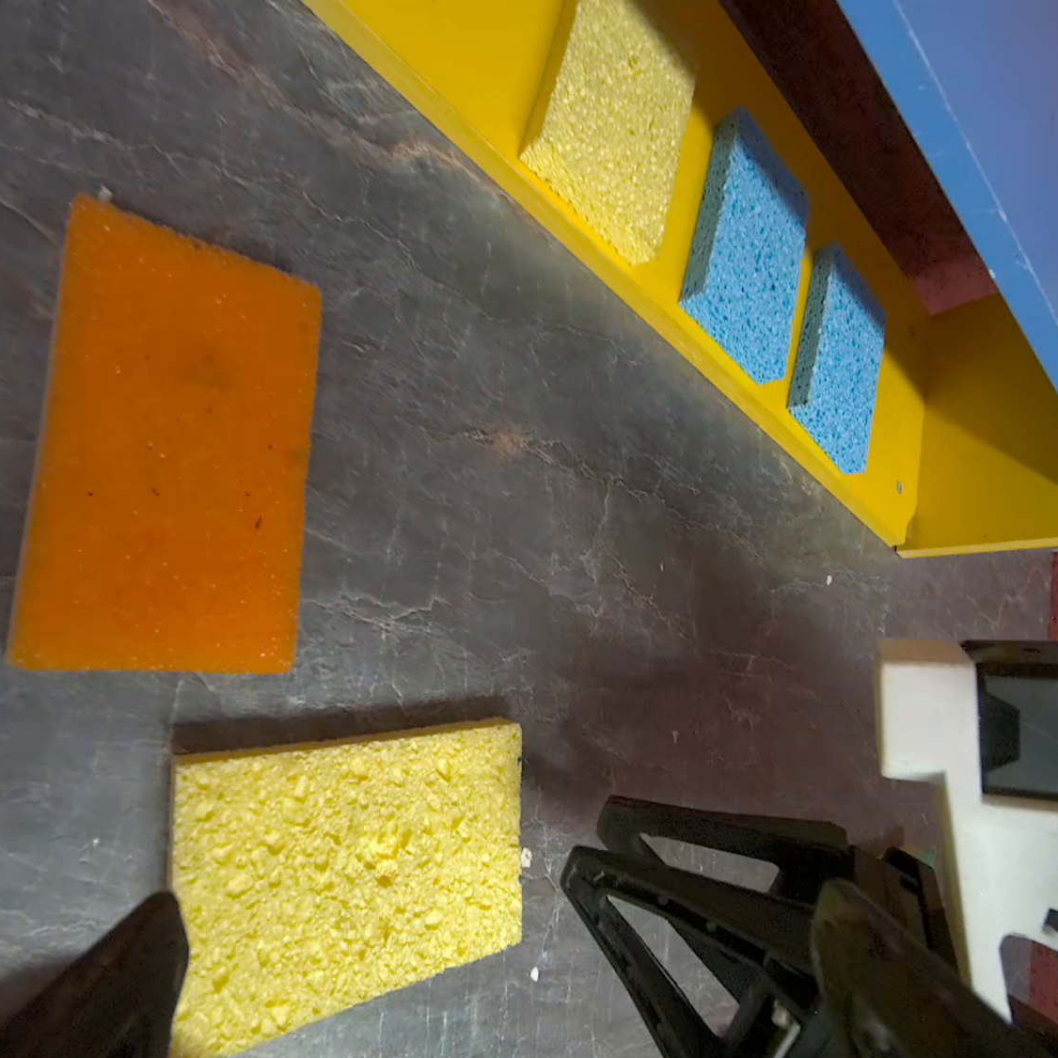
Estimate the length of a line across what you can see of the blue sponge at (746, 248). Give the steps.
Physical span: about 12.3 cm
Endpoints: (730, 354), (764, 138)
Span in the image = sqrt((764 - 730)^2 + (354 - 138)^2) = 219 px
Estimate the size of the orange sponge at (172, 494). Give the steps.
Physical span: about 11.3 cm
Endpoints: (148, 668), (207, 245)
Span in the image = sqrt((207 - 148)^2 + (668 - 245)^2) = 427 px
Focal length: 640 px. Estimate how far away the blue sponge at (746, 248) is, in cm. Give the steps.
Depth = focal length * physical span / span in the image = 640 * 12.3 / 219 = 35.9 cm
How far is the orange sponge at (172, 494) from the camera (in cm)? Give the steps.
Depth = focal length * physical span / span in the image = 640 * 11.3 / 427 = 16.9 cm
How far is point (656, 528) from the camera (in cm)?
32.5
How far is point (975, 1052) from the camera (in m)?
0.065
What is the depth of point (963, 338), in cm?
50.7
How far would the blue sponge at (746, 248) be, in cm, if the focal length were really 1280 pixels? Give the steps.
Depth = focal length * physical span / span in the image = 1280 * 12.3 / 219 = 71.9 cm
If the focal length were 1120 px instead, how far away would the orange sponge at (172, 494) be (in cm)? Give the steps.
Depth = focal length * physical span / span in the image = 1120 * 11.3 / 427 = 29.6 cm
